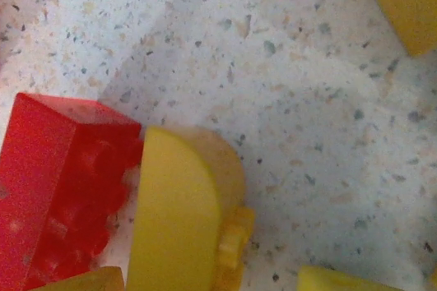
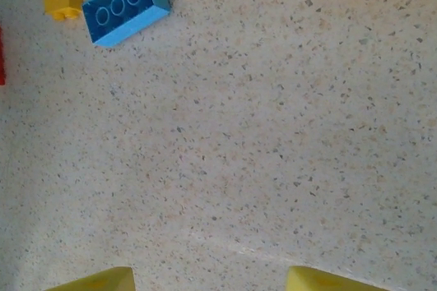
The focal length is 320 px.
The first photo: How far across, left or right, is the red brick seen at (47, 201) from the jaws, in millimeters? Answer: 40 mm left
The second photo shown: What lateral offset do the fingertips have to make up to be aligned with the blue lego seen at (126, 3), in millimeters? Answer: 58 mm left
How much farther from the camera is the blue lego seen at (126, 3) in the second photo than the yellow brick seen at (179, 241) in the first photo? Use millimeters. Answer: 159 mm
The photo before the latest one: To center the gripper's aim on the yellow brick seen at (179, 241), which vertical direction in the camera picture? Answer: Up
